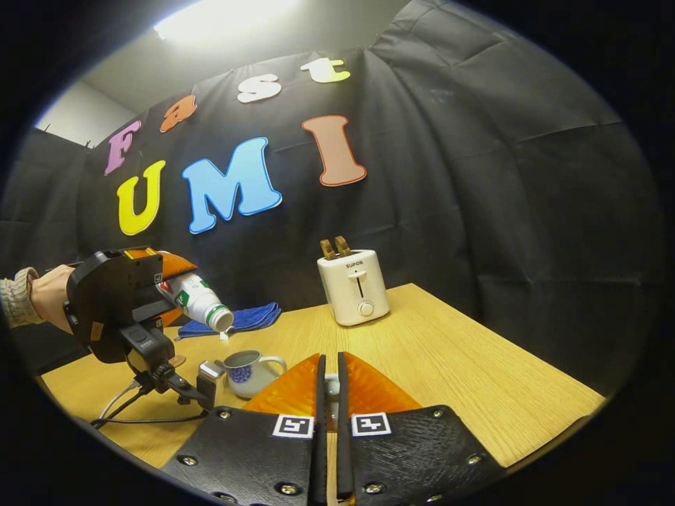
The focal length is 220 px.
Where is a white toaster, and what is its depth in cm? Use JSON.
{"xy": [355, 288], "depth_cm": 43.3}
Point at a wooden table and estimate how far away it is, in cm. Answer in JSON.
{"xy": [492, 380], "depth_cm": 15.7}
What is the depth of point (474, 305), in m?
0.551
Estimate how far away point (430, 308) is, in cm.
42.4
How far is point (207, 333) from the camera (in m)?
0.549
